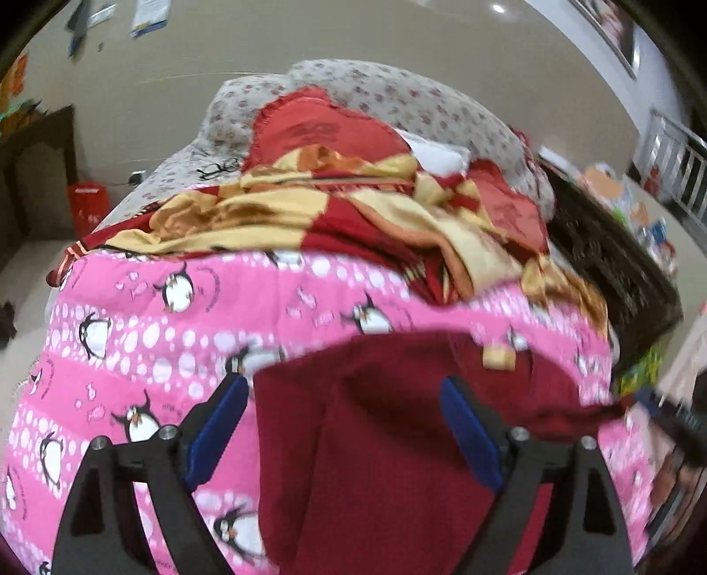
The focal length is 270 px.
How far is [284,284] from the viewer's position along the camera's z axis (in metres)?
0.25

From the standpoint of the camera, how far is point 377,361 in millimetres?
220

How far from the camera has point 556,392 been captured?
9.45 inches

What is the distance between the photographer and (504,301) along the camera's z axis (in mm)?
327

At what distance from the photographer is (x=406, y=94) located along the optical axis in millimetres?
623

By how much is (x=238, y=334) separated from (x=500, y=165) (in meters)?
0.99

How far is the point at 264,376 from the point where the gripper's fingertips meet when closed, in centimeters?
7.9

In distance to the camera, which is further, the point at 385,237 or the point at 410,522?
the point at 385,237

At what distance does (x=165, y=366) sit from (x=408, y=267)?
0.27 meters

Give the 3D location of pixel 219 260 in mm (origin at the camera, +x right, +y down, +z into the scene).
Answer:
(-122, -42, 249)

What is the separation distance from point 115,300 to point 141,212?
0.21m

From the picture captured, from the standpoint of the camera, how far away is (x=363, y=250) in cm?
29.8

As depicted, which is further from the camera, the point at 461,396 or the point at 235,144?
the point at 235,144

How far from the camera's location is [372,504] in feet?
0.51

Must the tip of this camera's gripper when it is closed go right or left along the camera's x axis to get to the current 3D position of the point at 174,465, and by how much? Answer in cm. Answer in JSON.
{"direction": "left", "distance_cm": 4.7}

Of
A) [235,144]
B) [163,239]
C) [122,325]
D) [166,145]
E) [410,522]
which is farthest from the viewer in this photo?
[166,145]

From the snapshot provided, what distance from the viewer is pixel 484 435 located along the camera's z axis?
7.1cm

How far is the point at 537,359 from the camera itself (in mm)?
250

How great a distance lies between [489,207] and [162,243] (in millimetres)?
845

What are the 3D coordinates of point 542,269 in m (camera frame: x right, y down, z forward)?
(0.415, -0.069, 0.444)

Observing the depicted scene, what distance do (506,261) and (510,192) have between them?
62.7cm

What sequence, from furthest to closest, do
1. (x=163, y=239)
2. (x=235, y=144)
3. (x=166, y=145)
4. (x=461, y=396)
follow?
(x=166, y=145) > (x=235, y=144) > (x=163, y=239) > (x=461, y=396)

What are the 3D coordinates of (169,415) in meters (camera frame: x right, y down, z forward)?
(-0.138, 0.090, 0.172)

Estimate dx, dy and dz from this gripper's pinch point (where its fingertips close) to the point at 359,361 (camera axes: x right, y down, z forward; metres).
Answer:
(0.015, 0.013, 0.086)

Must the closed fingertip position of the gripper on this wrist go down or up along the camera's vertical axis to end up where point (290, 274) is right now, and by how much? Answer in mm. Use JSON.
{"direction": "up", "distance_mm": 62}

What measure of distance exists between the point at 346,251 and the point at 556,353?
0.33 m
